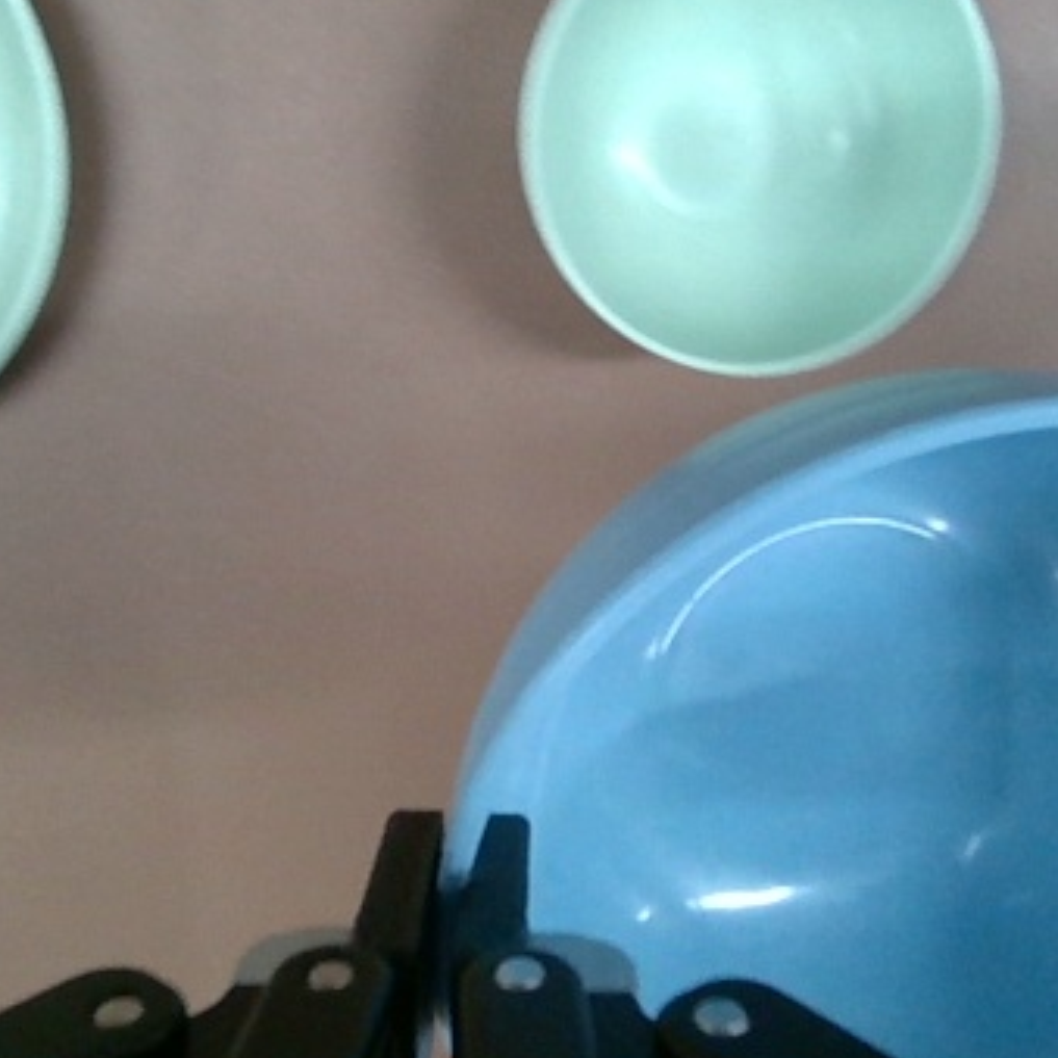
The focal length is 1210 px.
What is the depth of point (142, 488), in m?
0.40
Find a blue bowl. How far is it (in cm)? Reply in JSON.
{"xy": [1031, 722], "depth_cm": 19.5}
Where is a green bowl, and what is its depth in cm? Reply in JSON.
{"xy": [759, 95], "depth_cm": 37.5}
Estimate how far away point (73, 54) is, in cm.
36.0
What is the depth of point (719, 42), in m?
0.37
